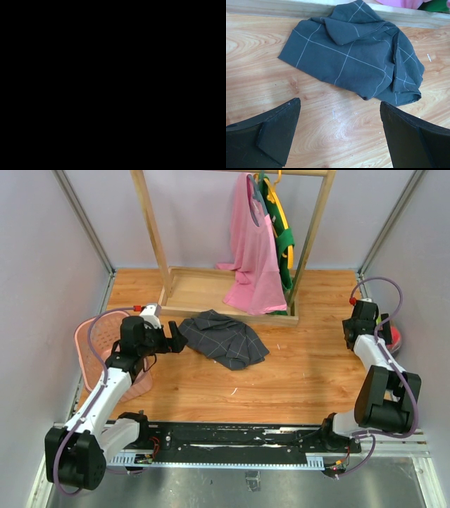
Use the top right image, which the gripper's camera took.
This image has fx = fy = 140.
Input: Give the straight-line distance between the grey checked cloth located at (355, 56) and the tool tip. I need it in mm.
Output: 157 mm
